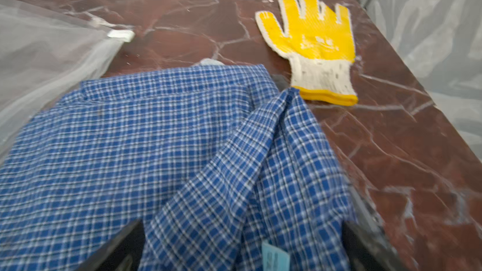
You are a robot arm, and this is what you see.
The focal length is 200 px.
**my fingertips and the vacuum bag @ (26, 62): how far apart?
[A] 19.3cm [B] 11.6cm [C] 31.9cm [D] 7.0cm**
[C] 31.9cm

